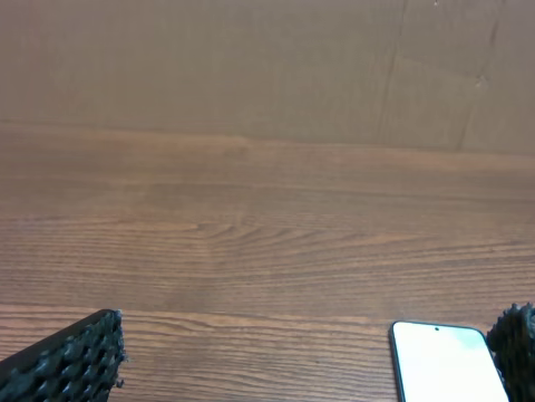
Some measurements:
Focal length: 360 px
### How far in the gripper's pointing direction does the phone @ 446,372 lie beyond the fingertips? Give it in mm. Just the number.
110

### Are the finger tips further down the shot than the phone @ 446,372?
no

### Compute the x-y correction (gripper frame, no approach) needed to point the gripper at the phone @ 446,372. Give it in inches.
4.3 to the right; 6.1 down

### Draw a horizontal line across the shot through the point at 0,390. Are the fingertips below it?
no

